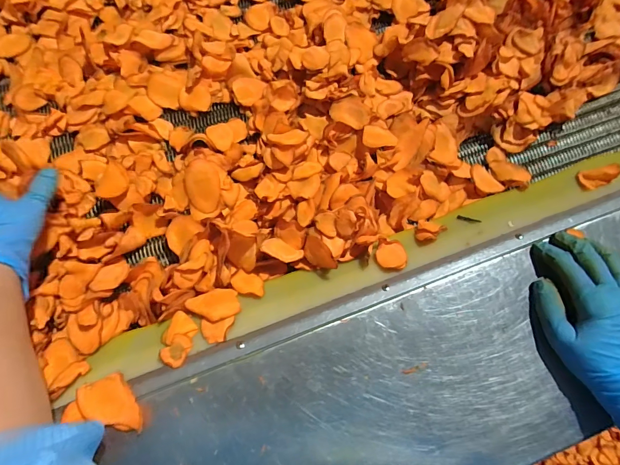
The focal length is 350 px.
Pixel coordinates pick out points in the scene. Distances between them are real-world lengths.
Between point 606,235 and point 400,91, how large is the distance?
11.88 inches

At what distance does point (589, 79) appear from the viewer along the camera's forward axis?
0.50m

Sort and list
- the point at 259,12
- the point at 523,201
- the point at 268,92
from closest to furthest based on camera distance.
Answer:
the point at 523,201, the point at 268,92, the point at 259,12

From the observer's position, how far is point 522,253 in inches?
15.04

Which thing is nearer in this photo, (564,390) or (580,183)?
(564,390)

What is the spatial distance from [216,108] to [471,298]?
1.349 ft

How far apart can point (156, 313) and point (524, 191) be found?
0.47m

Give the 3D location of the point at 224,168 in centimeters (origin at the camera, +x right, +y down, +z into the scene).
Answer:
(-10.8, -8.1, 43.9)

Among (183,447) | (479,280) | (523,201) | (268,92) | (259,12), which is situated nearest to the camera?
(183,447)

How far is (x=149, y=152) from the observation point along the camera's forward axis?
461mm

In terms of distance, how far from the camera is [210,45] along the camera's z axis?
19.73 inches

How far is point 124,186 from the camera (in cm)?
42.4

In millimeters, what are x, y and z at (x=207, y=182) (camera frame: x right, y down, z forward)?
(-127, -62, 431)

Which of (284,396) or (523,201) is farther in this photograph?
(523,201)

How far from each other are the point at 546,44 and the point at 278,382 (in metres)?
0.55

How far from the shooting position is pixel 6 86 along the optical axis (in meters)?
0.51

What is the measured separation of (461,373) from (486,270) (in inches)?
4.38

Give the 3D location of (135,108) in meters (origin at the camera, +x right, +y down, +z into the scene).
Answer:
(-0.233, -0.165, 0.464)

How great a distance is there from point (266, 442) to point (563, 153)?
54.4 cm

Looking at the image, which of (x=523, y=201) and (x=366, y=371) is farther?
(x=523, y=201)

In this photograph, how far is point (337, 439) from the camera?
32.7 centimetres

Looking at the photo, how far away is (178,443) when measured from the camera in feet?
1.07

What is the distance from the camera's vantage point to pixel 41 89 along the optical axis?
1.600ft
